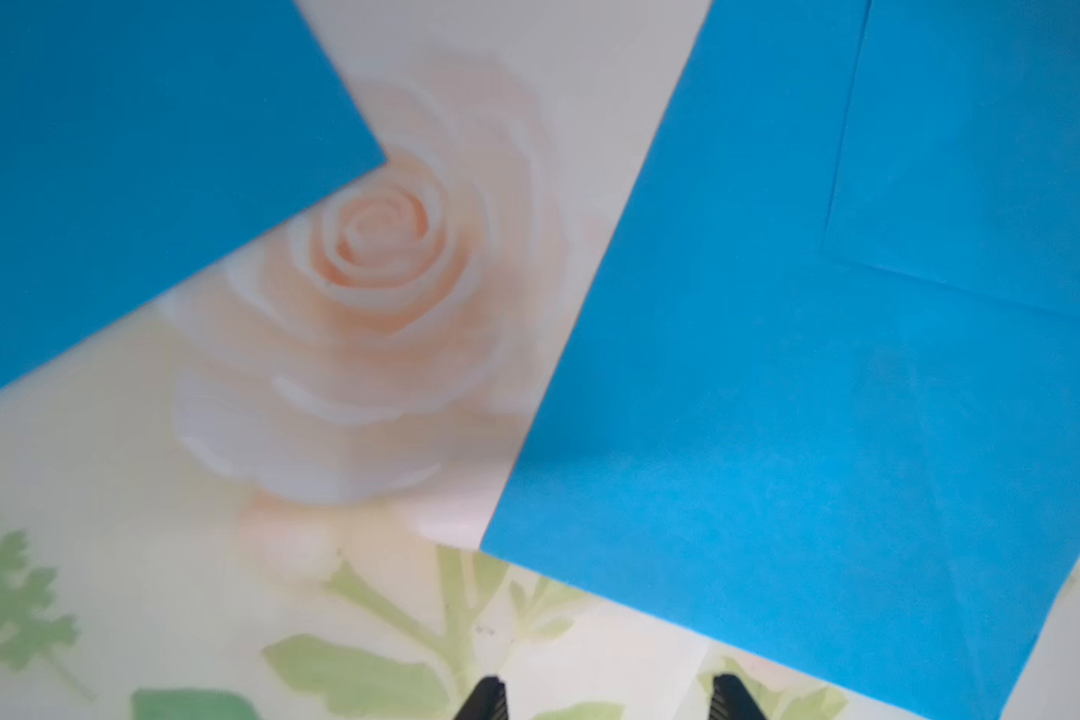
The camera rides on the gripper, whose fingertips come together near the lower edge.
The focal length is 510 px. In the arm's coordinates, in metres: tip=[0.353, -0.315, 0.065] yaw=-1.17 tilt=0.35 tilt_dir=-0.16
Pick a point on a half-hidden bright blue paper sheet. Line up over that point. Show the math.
Half-hidden bright blue paper sheet: at (128, 120)
Spot straight below the gripper: (583, 582)
Gap right in the image: about -0.092 m
Gap up in the image: about 0.104 m
Image right, in the arm's axes = (cos(yaw), sin(yaw)) = (cos(-1.17), sin(-1.17)) = (0.390, -0.921)
Image up, in the arm's axes = (-sin(yaw), cos(yaw)) = (0.921, 0.390)
Move = gap right * image right + gap up * image up = -0.092 * (0.390, -0.921) + 0.104 * (0.921, 0.390) = (0.060, 0.125) m
New position = tip + move = (0.353, -0.315) + (0.060, 0.125) = (0.413, -0.190) m
Distance to move = sqrt(0.060^2 + 0.125^2) = 0.139 m
Lined up before moving (within 0.02 m)? 0.139 >= 0.02, so no
